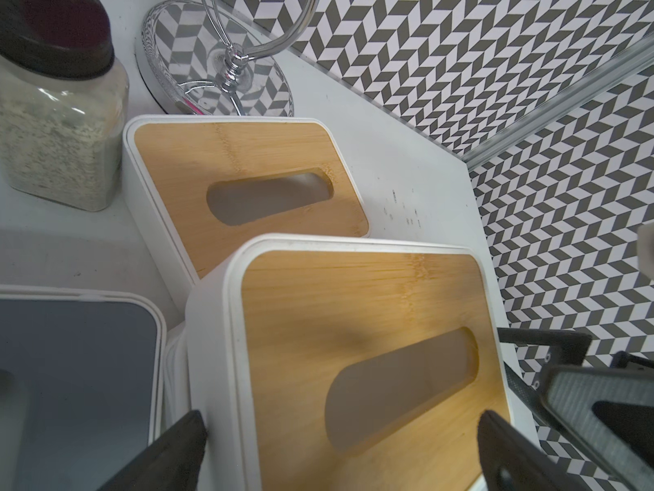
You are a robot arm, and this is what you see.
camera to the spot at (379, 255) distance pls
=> Maybe 137 mm.
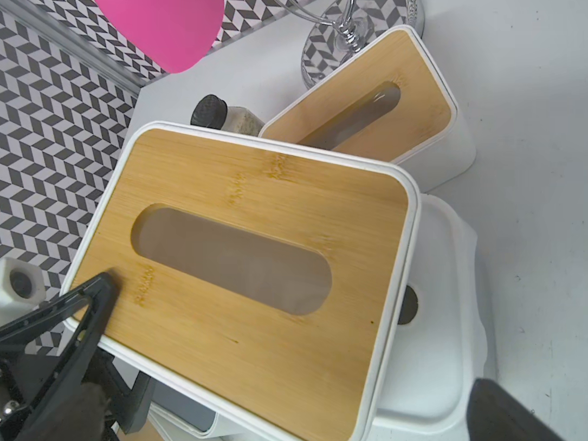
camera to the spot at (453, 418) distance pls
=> Maybe 186 mm.
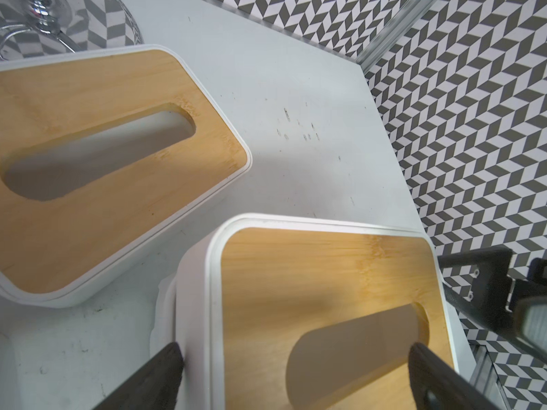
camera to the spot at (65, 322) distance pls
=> Maybe 162 mm.
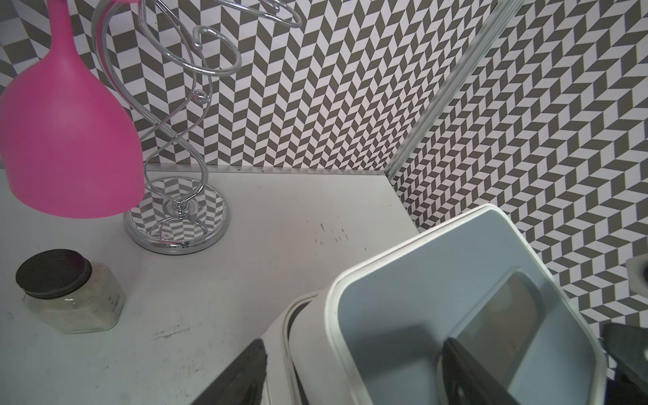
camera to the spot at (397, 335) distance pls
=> Maybe 92 mm.
